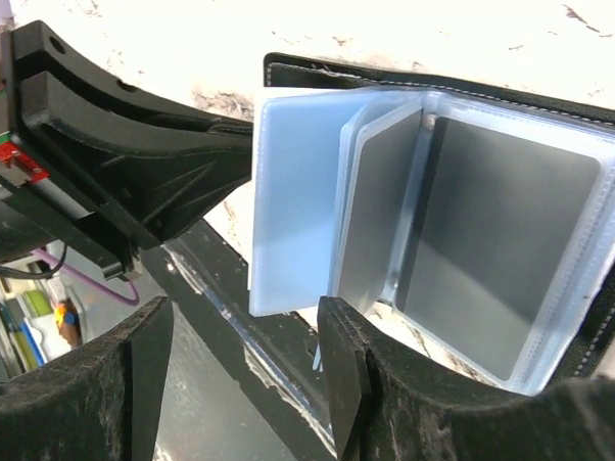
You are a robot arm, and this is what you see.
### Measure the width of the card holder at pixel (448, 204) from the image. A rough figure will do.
About 0.11 meters.

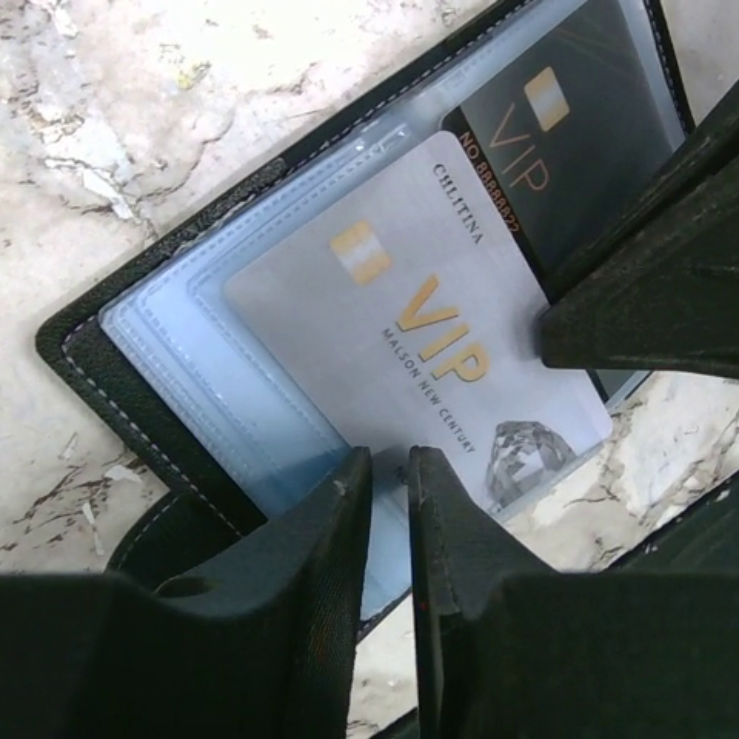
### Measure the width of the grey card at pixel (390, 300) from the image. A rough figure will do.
About 0.06 meters.

